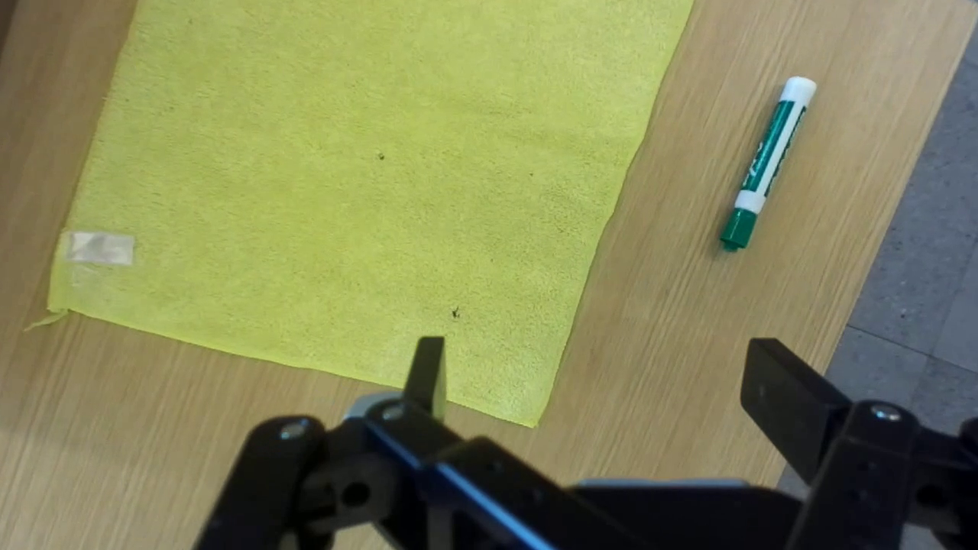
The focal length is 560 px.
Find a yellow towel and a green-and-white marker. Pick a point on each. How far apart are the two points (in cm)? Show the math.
Yellow towel: pixel (344, 176), depth: about 35.0 cm
Green-and-white marker: pixel (768, 163), depth: about 36.7 cm
Offset across the image: about 27.3 cm
Depth offset = 36.7 - 35.0 = 1.7 cm
Distance = sqrt(offset across the image^2 + depth offset^2) = sqrt(27.3^2 + 1.7^2) = 27.4 cm
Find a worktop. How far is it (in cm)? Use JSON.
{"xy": [672, 344], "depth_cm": 38.4}
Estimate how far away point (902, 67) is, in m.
0.378
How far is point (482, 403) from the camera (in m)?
0.374
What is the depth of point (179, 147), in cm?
33.6
